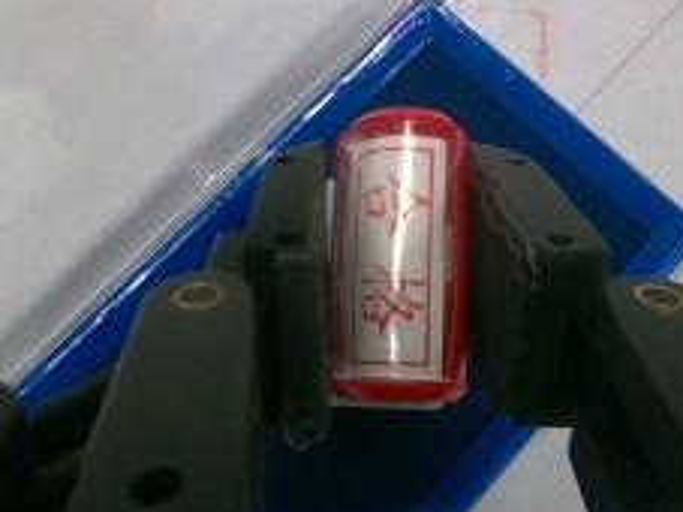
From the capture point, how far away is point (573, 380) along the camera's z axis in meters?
0.087

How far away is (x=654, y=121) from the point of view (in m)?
0.163

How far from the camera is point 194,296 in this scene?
8.2 cm

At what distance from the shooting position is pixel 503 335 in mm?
89

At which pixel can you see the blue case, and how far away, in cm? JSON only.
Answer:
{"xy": [630, 224], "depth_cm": 14.2}

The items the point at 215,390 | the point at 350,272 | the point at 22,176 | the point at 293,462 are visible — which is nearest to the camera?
the point at 215,390

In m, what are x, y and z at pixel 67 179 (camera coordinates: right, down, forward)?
(-0.066, -0.018, 0.157)

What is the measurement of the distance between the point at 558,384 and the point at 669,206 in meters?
0.073

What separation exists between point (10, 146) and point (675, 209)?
155 millimetres

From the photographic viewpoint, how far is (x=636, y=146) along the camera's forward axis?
6.36 inches

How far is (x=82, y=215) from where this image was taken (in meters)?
0.156

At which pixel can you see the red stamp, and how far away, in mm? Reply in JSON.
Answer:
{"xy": [398, 263], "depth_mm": 100}

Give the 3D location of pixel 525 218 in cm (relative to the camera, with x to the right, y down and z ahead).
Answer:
(2.5, -0.5, 8.8)

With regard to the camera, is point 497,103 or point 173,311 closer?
point 173,311

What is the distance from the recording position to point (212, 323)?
75 millimetres

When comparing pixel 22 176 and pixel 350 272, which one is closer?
pixel 350 272

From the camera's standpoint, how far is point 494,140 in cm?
14.6

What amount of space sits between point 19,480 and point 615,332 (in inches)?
2.56
